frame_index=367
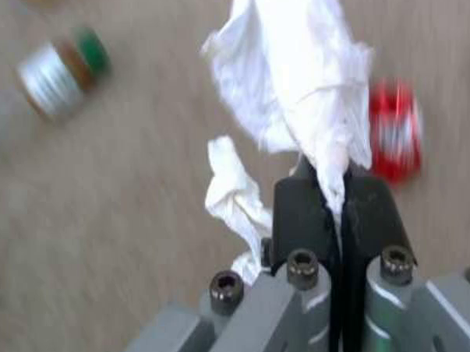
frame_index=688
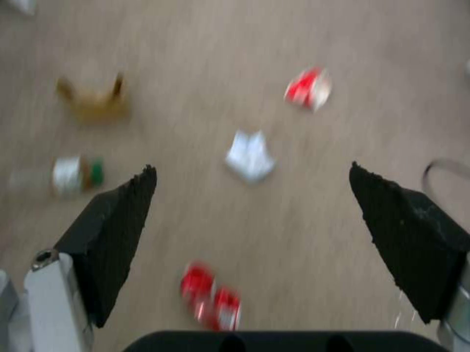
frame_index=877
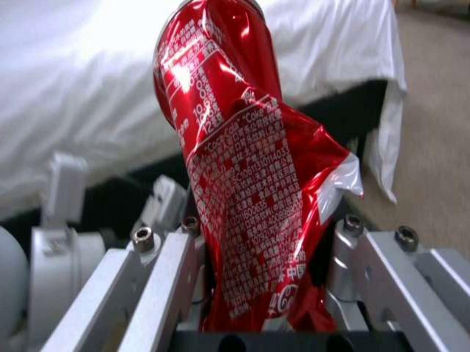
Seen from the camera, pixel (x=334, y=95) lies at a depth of 68 cm.
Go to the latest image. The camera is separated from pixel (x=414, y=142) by 101 cm.
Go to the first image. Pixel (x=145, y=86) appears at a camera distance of 51 cm.
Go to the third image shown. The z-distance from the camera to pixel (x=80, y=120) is 52 cm.
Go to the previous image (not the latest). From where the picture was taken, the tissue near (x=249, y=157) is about 62 cm away.
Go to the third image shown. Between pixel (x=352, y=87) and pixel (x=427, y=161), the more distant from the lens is pixel (x=427, y=161).
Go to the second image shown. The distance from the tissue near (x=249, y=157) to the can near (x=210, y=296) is 29 cm.
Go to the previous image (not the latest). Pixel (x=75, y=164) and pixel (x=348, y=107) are 79 cm apart.
